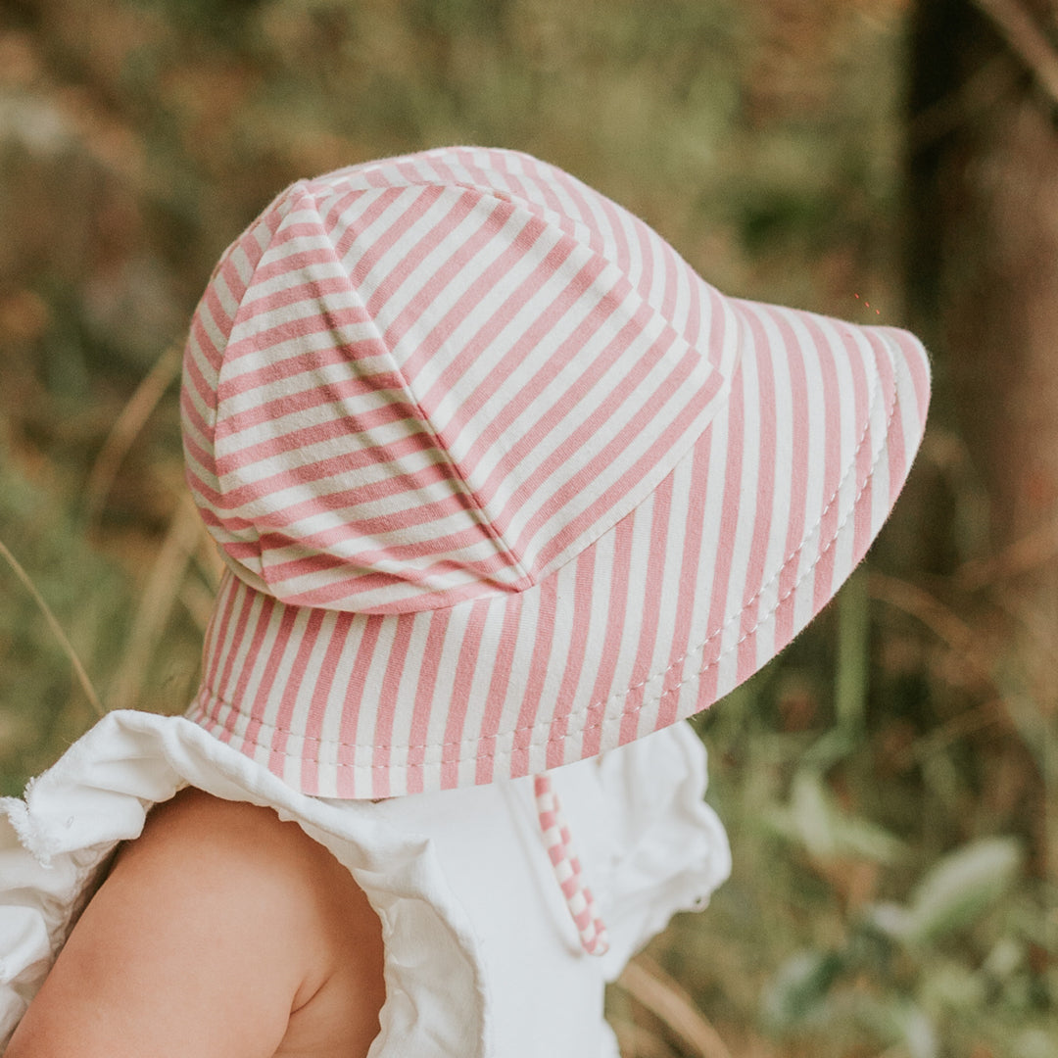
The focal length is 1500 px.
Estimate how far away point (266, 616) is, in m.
0.51
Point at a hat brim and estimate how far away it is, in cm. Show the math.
Position in the image: (602, 601)
Edges: (268, 765), (925, 415)
Apparent size = sqrt((925 - 268)^2 + (765 - 415)^2) = 744 px
True size: about 24.7 cm
Depth = focal length * true size / apparent size = 1500 * 24.7 / 744 = 49.8 cm
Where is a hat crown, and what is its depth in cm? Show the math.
Position in the image: (441, 381)
Edges: (187, 465), (712, 292)
Apparent size = sqrt((712 - 187)^2 + (465 - 292)^2) = 553 px
True size: about 18.0 cm
Depth = focal length * true size / apparent size = 1500 * 18.0 / 553 = 48.8 cm
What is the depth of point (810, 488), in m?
0.52
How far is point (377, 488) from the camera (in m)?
0.48
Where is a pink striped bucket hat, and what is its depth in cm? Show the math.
Position in the image: (510, 475)
Edges: (203, 512), (923, 422)
Apparent size = sqrt((923 - 203)^2 + (512 - 422)^2) = 726 px
True size: about 23.8 cm
Depth = focal length * true size / apparent size = 1500 * 23.8 / 726 = 49.2 cm
